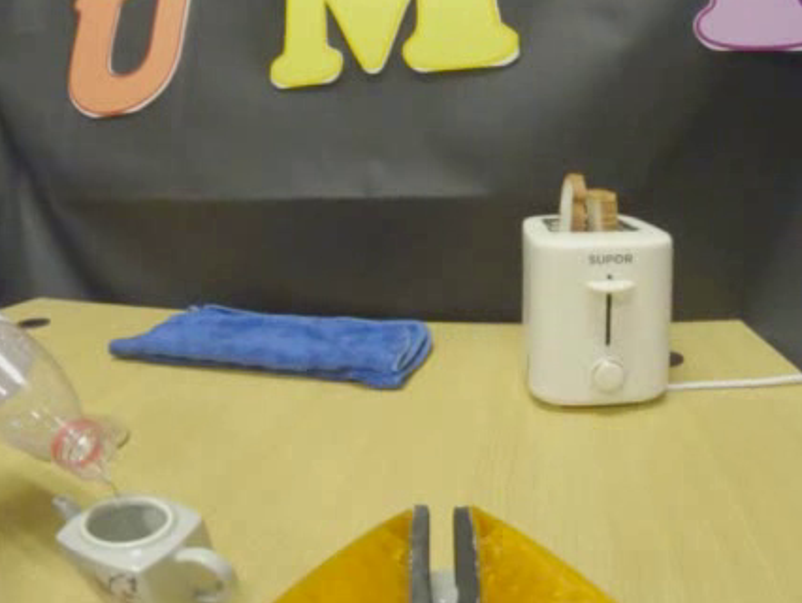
The z-distance from the camera to the white toaster is 51 cm.
The z-distance from the camera to the white teapot is 22 cm.
The z-distance from the camera to the folded blue towel is 69 cm.
The z-distance from the camera to the wooden table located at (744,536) is 31 cm.
Measured across, the white toaster comes to 13 cm.
